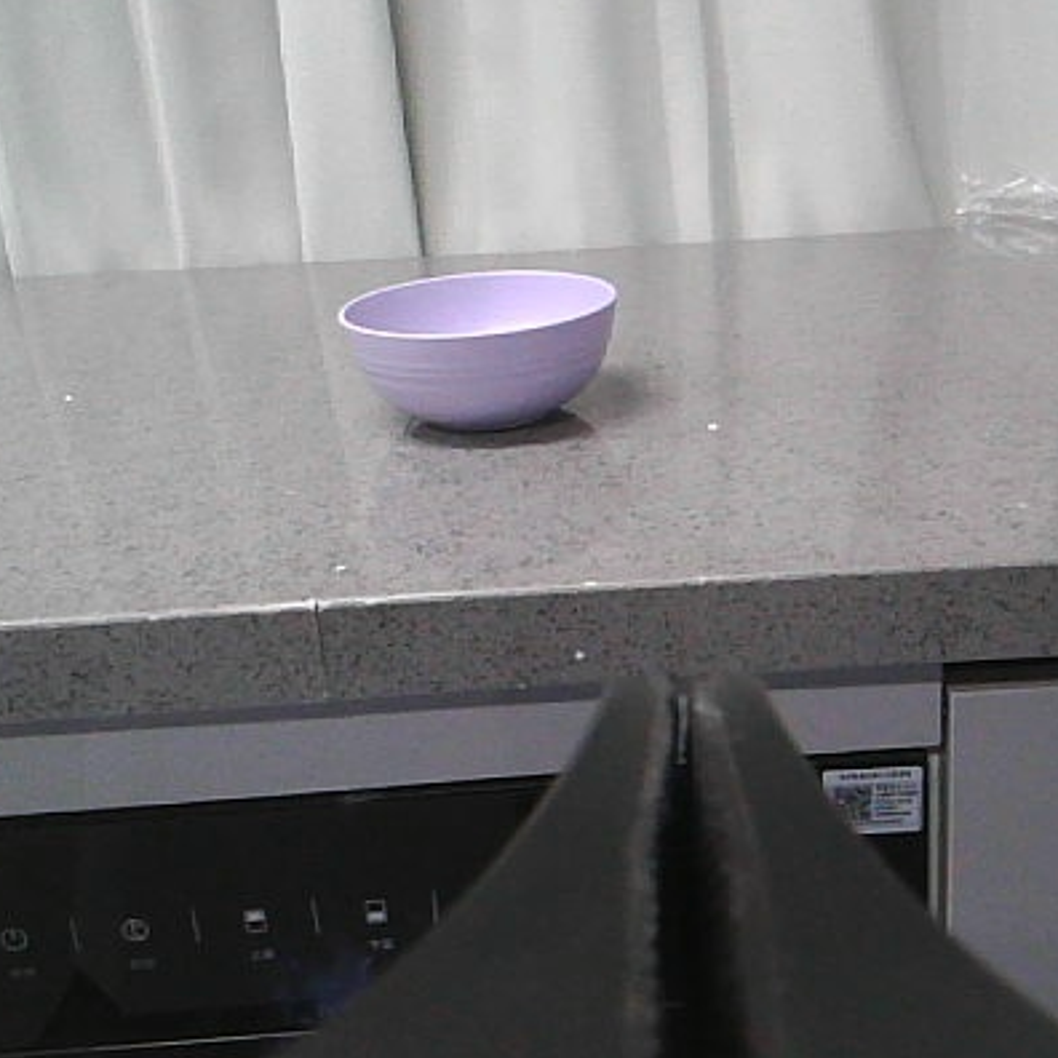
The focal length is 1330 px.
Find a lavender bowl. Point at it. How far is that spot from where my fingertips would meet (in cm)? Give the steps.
Where the fingertips would meet: pixel (687, 771), depth ≈ 12.0 cm
Lavender bowl: pixel (468, 351), depth ≈ 58.3 cm
Ahead = object depth - fingertip depth = 58.3 - 12.0 = 46.3 cm
Right of the fingertips ≈ -9.6 cm
Down from the fingertips ≈ -6.9 cm
Distance = √(ahead² + right² + down²) = √(46.3² + (-9.6)² + (-6.9)²) = 47.8 cm
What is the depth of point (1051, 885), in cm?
53.7
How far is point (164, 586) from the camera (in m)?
0.488
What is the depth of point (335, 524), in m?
0.534
